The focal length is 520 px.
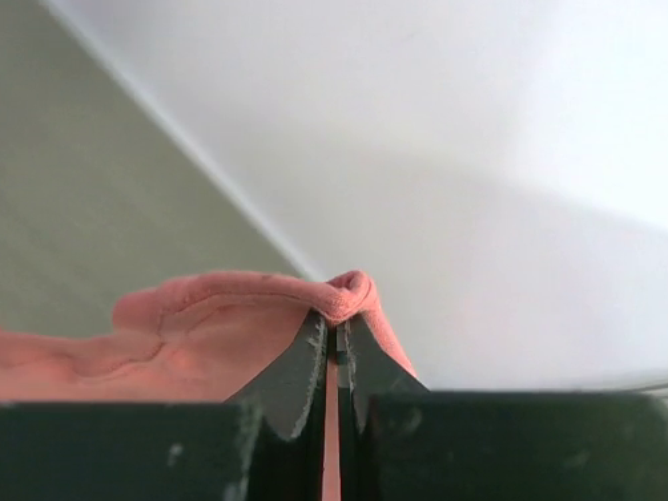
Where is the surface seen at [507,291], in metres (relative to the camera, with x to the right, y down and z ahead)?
(0.298, 0.071, 0.886)

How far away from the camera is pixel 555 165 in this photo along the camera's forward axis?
0.708 meters

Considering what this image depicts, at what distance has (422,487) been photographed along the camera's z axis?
31 millimetres

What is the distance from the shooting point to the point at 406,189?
79.0cm

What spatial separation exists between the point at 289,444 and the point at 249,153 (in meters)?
0.796

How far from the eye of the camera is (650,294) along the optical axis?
2.690 ft

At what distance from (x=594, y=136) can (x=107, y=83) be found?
2.132ft

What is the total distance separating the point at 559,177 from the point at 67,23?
693 millimetres

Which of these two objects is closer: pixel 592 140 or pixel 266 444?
pixel 266 444

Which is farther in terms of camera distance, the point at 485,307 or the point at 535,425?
the point at 485,307

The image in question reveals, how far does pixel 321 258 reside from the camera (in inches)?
36.74

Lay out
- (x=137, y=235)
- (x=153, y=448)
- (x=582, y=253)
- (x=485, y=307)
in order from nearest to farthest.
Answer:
(x=153, y=448) → (x=137, y=235) → (x=582, y=253) → (x=485, y=307)

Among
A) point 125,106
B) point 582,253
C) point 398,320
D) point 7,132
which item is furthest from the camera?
point 398,320

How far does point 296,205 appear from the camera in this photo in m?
0.862

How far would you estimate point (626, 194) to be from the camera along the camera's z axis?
71.3 cm

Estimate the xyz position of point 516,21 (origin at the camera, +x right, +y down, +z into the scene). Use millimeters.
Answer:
(211, -264, 594)

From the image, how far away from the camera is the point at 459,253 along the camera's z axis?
0.852 metres

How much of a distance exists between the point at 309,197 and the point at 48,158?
1.231ft

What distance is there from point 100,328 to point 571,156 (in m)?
0.629

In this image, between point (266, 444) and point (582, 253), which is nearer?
point (266, 444)

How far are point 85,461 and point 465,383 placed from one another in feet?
3.707

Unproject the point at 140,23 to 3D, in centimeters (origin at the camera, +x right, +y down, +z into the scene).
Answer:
(-25.9, -30.5, 70.4)

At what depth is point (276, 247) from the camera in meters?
0.878
